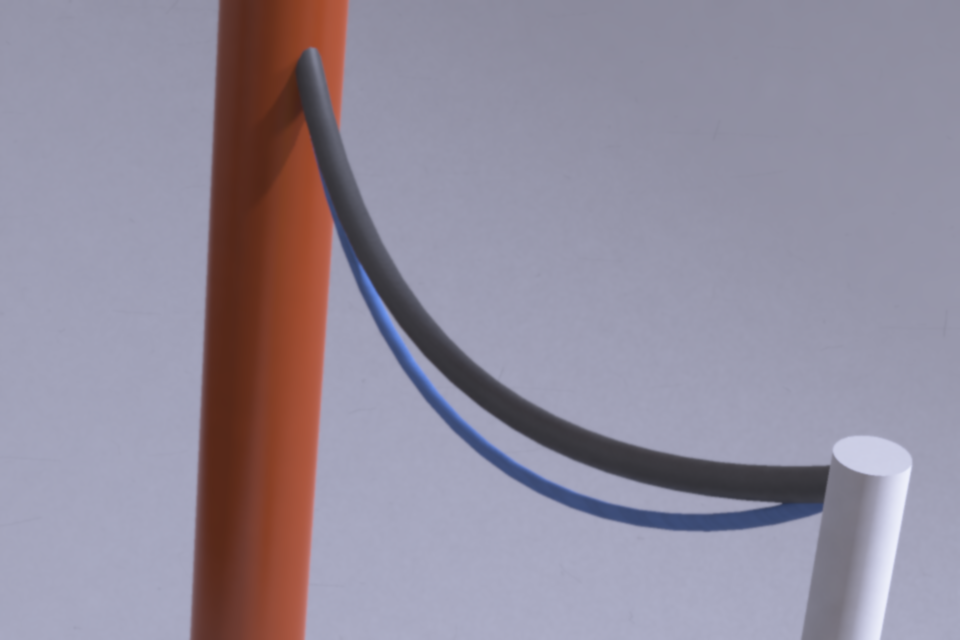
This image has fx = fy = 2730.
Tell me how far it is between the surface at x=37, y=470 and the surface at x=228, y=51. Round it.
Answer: Approximately 32 cm
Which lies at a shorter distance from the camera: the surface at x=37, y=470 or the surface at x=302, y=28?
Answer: The surface at x=302, y=28
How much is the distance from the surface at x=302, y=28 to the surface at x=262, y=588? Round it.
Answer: Approximately 14 cm
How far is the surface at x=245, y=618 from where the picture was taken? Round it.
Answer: Approximately 65 cm
